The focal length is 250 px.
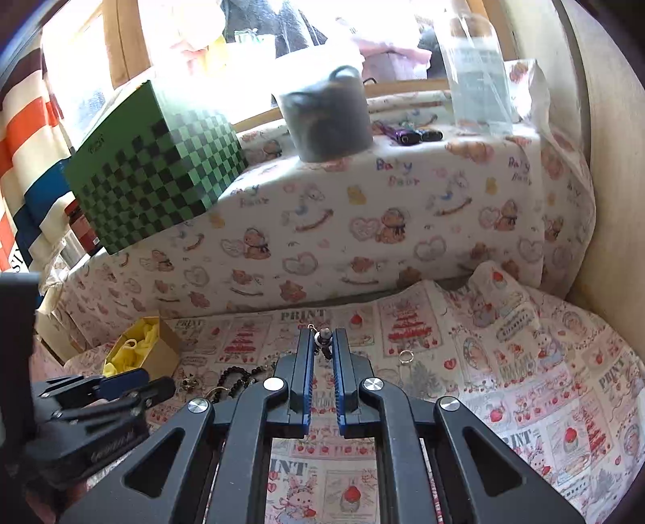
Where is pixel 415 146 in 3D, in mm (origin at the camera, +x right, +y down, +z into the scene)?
(81, -110, 184)

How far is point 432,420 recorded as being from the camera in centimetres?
6.0

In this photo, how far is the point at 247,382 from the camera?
0.21 m

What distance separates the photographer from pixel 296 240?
0.24m

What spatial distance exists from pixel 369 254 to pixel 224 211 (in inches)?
5.83

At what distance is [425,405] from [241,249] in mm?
224

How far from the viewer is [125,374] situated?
5.79 inches

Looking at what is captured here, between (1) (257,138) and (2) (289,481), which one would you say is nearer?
(2) (289,481)

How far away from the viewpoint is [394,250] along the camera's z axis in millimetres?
240

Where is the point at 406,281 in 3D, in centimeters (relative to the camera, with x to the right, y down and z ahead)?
(9.3, 1.0, 26.5)

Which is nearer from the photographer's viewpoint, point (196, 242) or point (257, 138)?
point (196, 242)

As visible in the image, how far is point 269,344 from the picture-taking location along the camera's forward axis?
25.0 centimetres

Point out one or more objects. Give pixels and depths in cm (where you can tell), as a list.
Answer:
- small metal earring [323,337]: 12.4 cm
- dark tub [329,117]: 18.3 cm
- small gold ring [406,356]
- green checkered box [157,177]: 16.9 cm

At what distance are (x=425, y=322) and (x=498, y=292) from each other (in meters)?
0.08

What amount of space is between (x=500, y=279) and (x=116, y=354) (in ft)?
1.53

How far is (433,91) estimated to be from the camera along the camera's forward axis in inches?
9.27

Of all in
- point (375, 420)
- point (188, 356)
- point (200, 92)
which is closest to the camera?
point (375, 420)

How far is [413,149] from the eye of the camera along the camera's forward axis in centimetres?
18.1
